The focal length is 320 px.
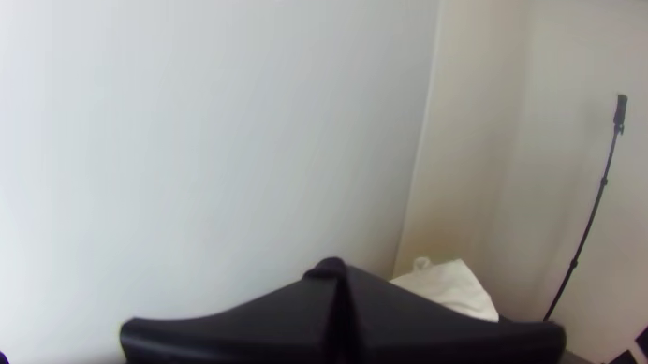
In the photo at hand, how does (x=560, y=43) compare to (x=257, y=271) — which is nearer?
(x=257, y=271)

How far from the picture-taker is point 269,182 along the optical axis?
62.7 centimetres

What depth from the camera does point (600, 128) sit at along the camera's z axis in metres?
1.15

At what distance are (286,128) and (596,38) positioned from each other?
1.65 metres

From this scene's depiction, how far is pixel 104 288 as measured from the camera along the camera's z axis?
44.4 centimetres

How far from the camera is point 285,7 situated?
0.53 meters

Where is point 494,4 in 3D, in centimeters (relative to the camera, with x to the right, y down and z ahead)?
(67.9, -73.0, 102.9)

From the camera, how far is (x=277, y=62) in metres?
0.56

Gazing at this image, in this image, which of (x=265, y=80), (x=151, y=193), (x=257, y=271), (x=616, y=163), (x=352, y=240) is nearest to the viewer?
(x=151, y=193)

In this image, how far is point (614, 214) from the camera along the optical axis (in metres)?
1.15

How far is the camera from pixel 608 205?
1.17m

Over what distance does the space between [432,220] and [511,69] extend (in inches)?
33.00

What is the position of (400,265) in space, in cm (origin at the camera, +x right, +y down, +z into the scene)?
(26.1, 28.7, 106.3)

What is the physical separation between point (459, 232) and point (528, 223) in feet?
1.72

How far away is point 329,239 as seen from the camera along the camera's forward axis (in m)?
0.79

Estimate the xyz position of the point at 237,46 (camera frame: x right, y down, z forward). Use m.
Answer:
(-0.148, -0.230, 0.499)

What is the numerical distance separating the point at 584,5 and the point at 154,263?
204.7 centimetres

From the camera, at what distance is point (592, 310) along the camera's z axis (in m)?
1.23

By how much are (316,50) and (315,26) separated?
0.159 feet

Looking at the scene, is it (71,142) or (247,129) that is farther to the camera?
(247,129)

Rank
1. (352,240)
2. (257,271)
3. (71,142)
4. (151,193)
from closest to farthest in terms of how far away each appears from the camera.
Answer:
(71,142) < (151,193) < (257,271) < (352,240)

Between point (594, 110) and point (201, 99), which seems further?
point (594, 110)

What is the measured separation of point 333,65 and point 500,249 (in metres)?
1.51
